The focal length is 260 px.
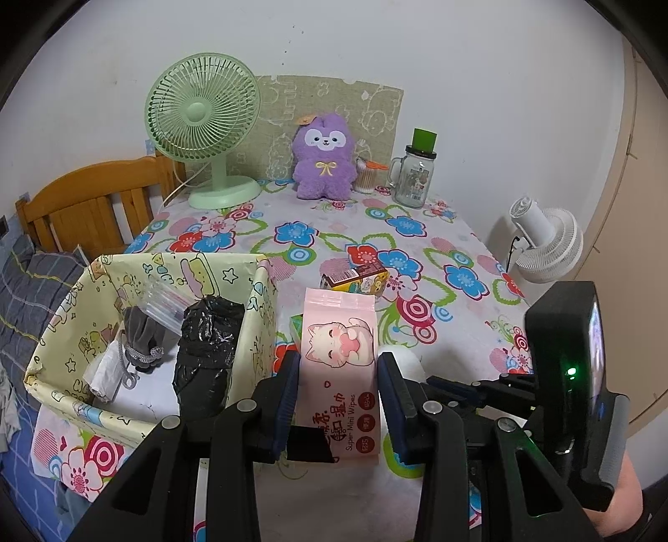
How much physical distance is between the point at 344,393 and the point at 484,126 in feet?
2.67

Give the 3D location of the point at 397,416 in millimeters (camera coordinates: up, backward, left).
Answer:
(-43, -79, -21)

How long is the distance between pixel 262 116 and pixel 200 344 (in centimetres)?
58.5

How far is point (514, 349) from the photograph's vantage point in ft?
0.91

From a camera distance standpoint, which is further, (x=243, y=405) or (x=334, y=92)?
(x=334, y=92)

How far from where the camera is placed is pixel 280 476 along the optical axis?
159mm

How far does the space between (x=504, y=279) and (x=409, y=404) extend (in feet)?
1.39

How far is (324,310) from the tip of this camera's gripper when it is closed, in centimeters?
2.6

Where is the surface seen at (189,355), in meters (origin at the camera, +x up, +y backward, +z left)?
(-0.047, -0.163, 0.108)

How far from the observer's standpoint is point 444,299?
33.4cm

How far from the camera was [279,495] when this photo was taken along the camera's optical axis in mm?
147

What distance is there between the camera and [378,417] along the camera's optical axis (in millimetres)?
110

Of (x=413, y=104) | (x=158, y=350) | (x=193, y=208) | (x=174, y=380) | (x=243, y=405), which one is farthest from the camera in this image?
(x=413, y=104)

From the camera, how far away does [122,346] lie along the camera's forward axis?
17.0cm

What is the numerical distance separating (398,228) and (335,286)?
27.7 cm

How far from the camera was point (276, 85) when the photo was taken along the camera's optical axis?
0.46m

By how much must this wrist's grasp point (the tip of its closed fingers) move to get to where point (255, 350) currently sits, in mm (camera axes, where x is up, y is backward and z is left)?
(-1, -14, 48)

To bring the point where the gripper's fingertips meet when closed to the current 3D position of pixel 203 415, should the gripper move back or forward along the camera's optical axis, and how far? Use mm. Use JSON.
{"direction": "forward", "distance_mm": 21}

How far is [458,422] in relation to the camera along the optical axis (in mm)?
67

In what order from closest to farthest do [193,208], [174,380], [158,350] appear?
[174,380], [158,350], [193,208]

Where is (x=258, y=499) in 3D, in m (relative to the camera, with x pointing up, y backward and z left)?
(-0.159, -0.141, 0.059)

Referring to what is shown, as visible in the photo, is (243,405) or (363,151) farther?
(363,151)

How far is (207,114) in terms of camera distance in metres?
0.31

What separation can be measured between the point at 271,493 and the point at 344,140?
0.61 m

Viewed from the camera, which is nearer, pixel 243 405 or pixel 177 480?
pixel 177 480

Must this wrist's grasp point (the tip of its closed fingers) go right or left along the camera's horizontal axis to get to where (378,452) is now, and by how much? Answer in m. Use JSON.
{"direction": "right", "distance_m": 0.020}

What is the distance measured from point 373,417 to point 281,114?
0.65 metres
